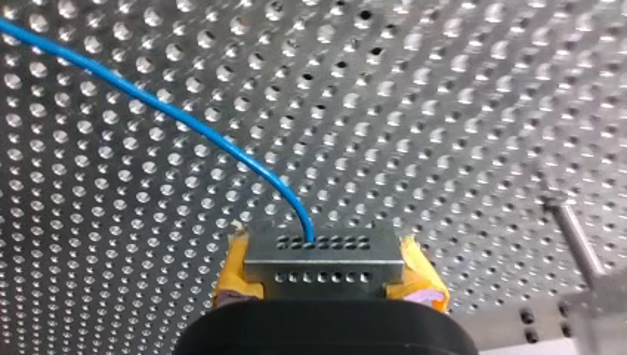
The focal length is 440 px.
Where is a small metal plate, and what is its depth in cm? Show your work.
Location: (342, 266)
Opposite edges: (246, 263), (402, 261)
Size in pixels = sqrt((402 - 246)**2 + (263 - 261)**2) = 156 px
Physical size ~ 3.9 cm
Depth = focal length * physical size / size in pixels = 440 * 3.9 / 156 = 11.0 cm
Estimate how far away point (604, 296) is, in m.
0.345
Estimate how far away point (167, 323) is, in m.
0.408
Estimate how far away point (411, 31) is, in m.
0.225
